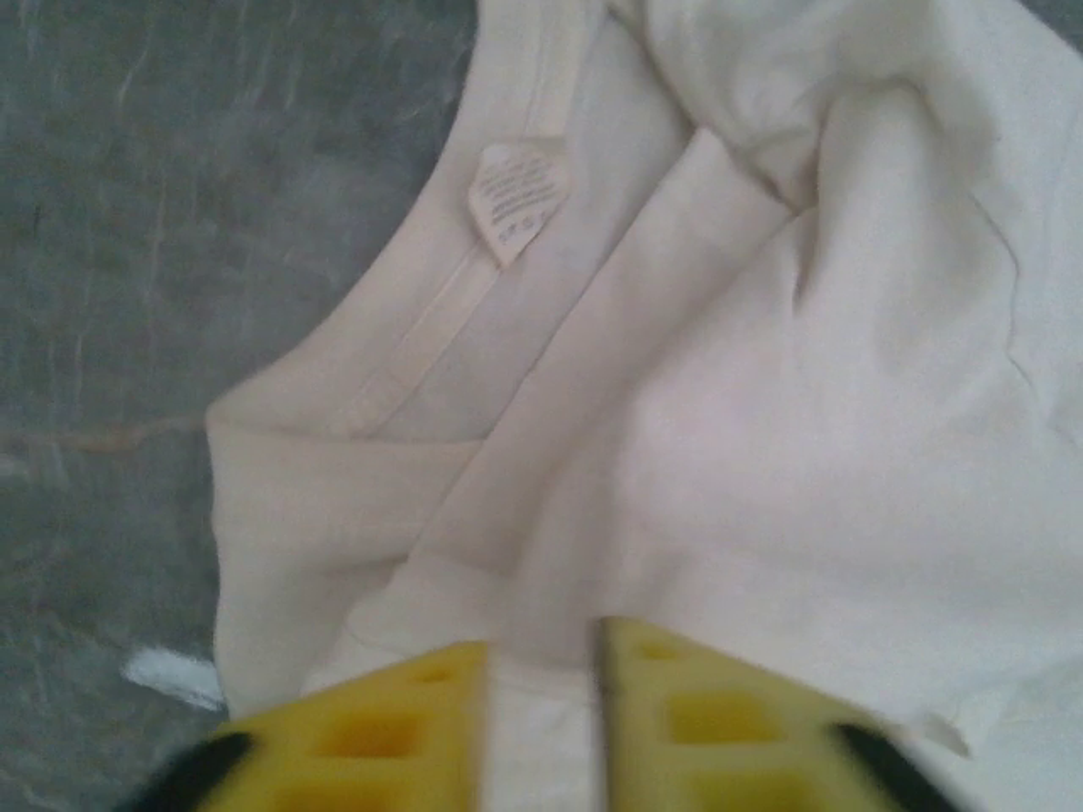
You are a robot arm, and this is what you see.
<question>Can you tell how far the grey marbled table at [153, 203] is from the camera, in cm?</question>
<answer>16.3 cm.</answer>
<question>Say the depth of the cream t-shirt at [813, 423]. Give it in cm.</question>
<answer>17.0 cm.</answer>
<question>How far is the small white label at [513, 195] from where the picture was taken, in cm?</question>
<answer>18.1 cm.</answer>
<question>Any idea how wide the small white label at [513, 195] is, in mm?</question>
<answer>26 mm.</answer>
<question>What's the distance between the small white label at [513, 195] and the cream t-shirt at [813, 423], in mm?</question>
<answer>99 mm.</answer>
